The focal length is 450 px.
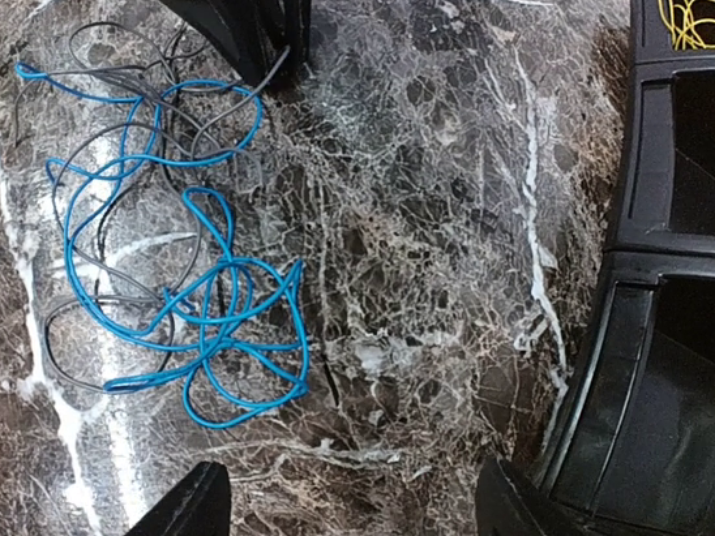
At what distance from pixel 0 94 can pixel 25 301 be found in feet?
0.416

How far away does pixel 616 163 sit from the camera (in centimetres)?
21.9

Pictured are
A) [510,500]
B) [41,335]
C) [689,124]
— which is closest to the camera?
[510,500]

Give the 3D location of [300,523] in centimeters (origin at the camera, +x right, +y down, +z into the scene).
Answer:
(-2.2, 10.3, 15.9)

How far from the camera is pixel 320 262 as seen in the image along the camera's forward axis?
18.5cm

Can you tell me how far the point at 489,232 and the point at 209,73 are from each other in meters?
0.157

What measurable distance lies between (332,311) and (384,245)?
0.036m

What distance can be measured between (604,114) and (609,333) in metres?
0.144

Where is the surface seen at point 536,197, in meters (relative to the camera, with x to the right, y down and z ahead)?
(0.088, -0.034, 0.206)

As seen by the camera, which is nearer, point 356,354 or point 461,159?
point 356,354

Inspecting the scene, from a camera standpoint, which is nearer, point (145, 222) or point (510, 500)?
point (510, 500)

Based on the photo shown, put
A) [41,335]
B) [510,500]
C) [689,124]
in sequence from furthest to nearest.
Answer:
[689,124] → [41,335] → [510,500]

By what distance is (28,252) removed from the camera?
168 millimetres

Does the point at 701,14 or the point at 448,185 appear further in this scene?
the point at 701,14

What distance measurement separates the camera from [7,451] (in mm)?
146

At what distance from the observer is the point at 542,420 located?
0.181 meters

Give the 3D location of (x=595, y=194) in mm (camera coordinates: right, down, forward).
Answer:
(126, -38, 212)

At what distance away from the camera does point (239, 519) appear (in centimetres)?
15.6

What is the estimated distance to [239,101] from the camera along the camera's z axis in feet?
0.651

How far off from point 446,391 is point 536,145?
0.133 metres

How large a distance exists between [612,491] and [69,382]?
0.831 feet

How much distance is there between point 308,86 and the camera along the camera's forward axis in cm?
20.5

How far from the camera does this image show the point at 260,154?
19.3 centimetres
